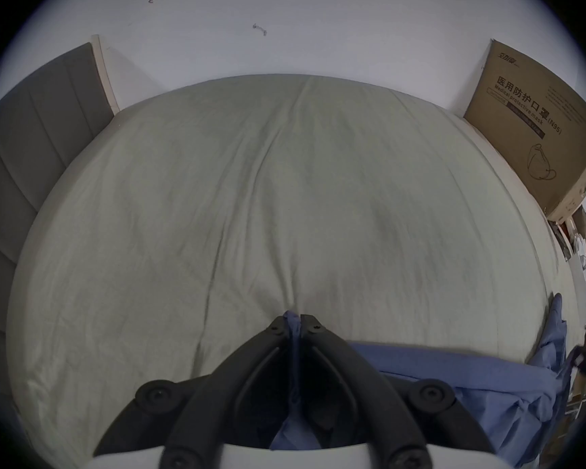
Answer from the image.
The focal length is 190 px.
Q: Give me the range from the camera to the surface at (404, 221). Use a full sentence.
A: From the lens, the surface at (404, 221) is about 6.4 inches away.
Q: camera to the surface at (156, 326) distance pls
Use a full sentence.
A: In this image, the depth of the surface at (156, 326) is roughly 4.1 inches.
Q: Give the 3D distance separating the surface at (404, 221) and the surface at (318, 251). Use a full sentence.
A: From the surface at (404, 221) to the surface at (318, 251) it is 3.6 inches.
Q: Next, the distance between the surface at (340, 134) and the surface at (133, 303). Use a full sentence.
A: The distance separating the surface at (340, 134) and the surface at (133, 303) is roughly 11.9 inches.
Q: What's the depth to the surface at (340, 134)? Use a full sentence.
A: Along the camera's viewing axis, the surface at (340, 134) is 9.6 inches out.
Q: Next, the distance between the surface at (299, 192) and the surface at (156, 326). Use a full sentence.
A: The actual distance between the surface at (299, 192) and the surface at (156, 326) is close to 6.4 inches.
